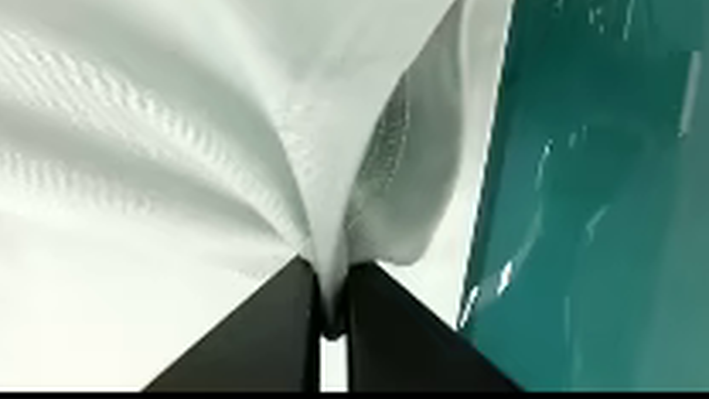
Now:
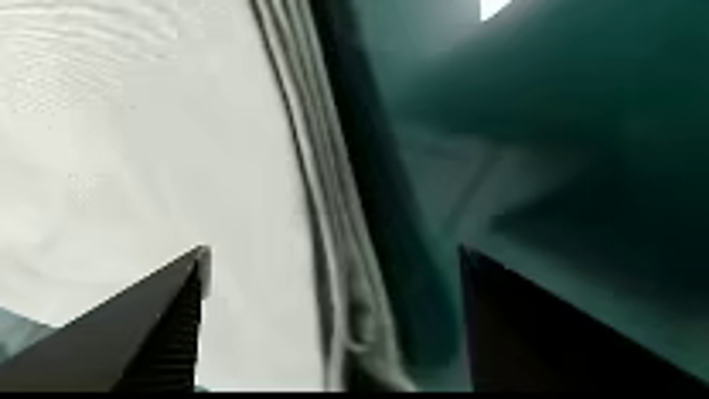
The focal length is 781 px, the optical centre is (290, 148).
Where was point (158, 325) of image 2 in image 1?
on the gripper
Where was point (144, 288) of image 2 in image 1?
on the gripper
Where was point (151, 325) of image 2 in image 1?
on the gripper
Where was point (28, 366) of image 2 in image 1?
on the gripper
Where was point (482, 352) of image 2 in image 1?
on the gripper
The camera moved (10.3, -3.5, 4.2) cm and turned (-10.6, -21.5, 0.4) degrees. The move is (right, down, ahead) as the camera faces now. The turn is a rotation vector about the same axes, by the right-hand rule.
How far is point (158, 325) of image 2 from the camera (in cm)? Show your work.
Match in image 1: it moves with the camera, so can't triangulate
Estimated depth ≈ 13.2 cm
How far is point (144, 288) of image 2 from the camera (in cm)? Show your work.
Match in image 1: it moves with the camera, so can't triangulate
Estimated depth ≈ 14.3 cm
